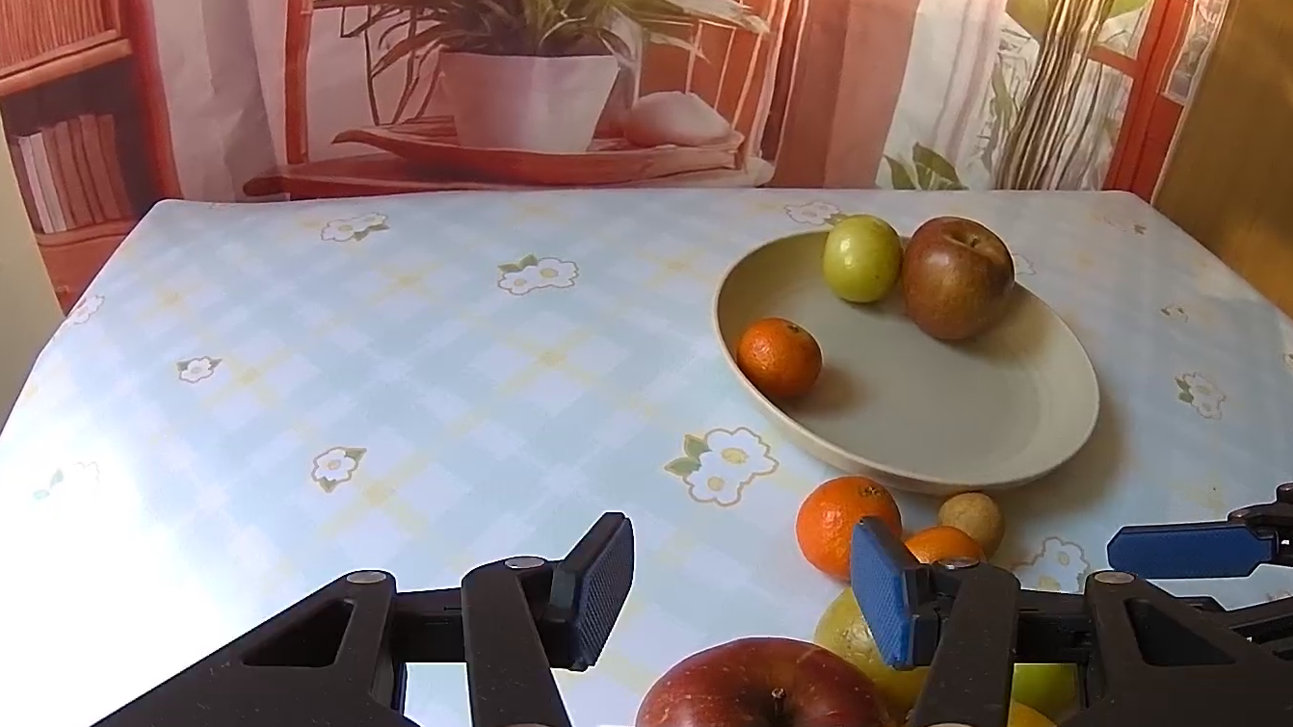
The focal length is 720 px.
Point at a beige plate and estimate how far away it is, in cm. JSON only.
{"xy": [910, 409], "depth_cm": 33.5}
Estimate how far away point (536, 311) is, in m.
0.360
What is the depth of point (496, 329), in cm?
34.5
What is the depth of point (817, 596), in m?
0.253
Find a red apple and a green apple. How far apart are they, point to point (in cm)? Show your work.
Red apple: pixel (958, 267), depth: about 34.8 cm
Green apple: pixel (861, 253), depth: about 37.3 cm
Offset in the image plane: about 4.6 cm
Depth offset = 37.3 - 34.8 = 2.5 cm
Straight-line distance = sqrt(offset in the image plane^2 + depth offset^2) = sqrt(4.6^2 + 2.5^2) = 5.2 cm
